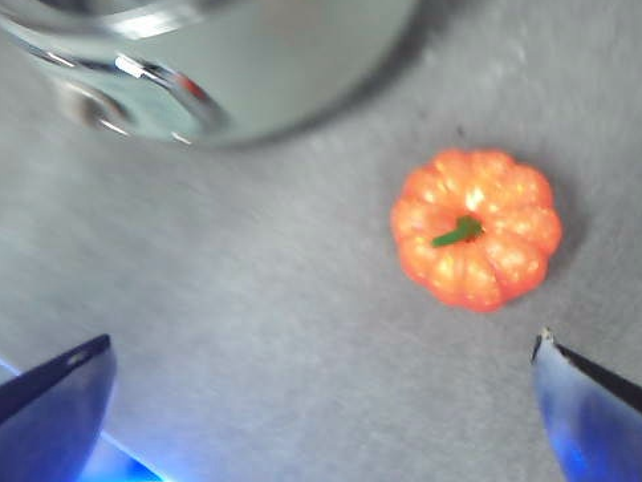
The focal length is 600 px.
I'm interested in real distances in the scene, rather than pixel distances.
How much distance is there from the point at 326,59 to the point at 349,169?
0.241ft

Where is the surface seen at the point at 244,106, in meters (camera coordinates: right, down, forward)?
(-0.040, -0.070, 0.313)

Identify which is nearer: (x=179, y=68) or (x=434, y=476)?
(x=179, y=68)

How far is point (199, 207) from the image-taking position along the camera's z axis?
379 millimetres

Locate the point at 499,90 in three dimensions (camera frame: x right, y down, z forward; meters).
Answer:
(0.104, -0.087, 0.346)

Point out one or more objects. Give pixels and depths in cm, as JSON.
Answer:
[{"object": "pumpkin", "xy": [476, 227], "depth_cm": 28.1}]

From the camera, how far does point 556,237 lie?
10.97 inches

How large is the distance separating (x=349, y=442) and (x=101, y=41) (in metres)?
0.231

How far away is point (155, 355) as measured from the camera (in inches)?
14.26

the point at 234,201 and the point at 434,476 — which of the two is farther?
the point at 234,201

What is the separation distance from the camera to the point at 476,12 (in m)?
0.363

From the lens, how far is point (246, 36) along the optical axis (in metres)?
0.267

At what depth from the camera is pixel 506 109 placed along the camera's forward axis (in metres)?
0.343

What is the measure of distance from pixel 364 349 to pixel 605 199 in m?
0.151

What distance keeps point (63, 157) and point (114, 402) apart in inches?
6.84

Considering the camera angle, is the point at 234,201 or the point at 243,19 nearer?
the point at 243,19

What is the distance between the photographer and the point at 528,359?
307mm

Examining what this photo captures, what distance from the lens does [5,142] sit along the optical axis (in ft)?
1.422
